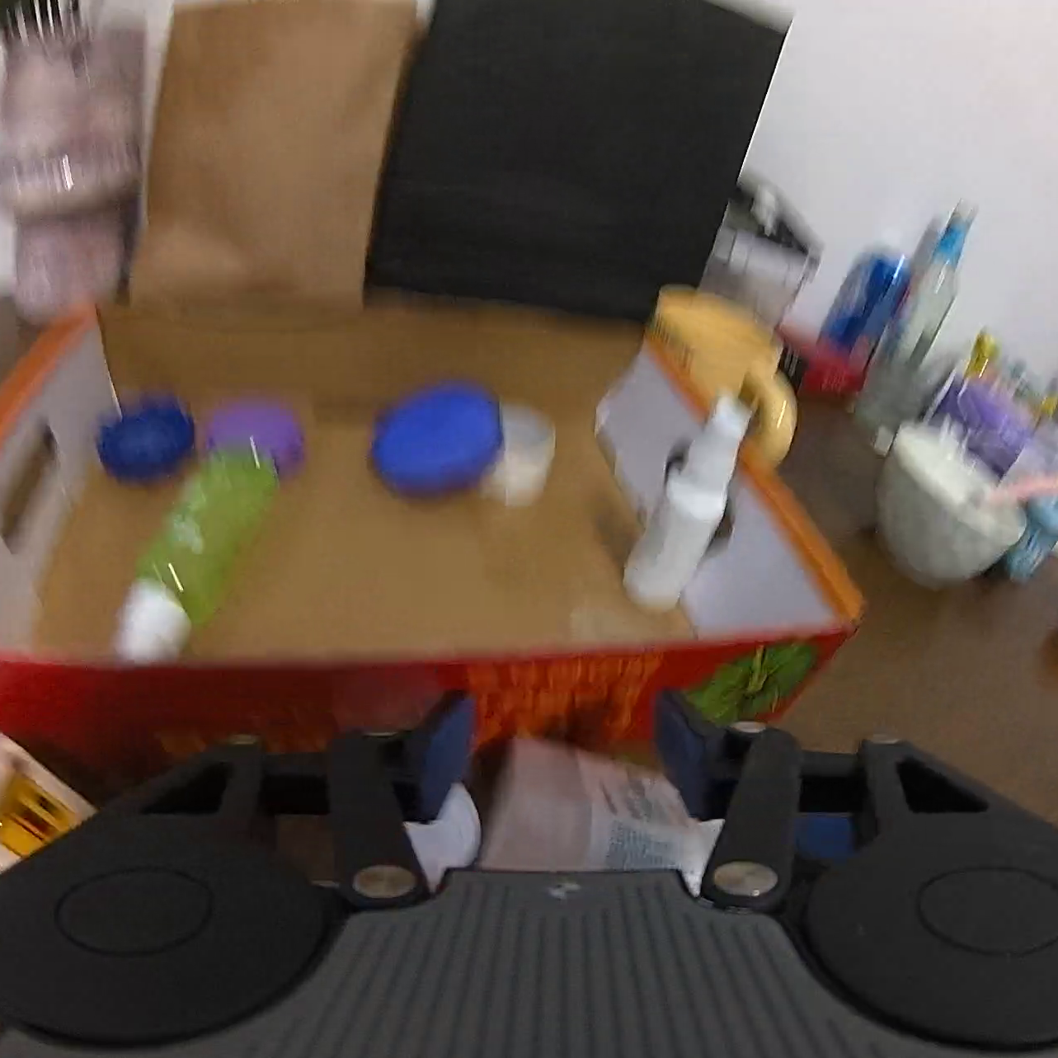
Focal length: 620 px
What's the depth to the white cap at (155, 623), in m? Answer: 0.159 m
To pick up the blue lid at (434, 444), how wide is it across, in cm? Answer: 6.7 cm
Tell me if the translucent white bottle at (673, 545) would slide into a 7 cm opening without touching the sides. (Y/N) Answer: Y
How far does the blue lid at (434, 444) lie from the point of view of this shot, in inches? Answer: 11.5 in
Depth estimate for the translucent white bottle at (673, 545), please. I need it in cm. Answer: 27.1 cm
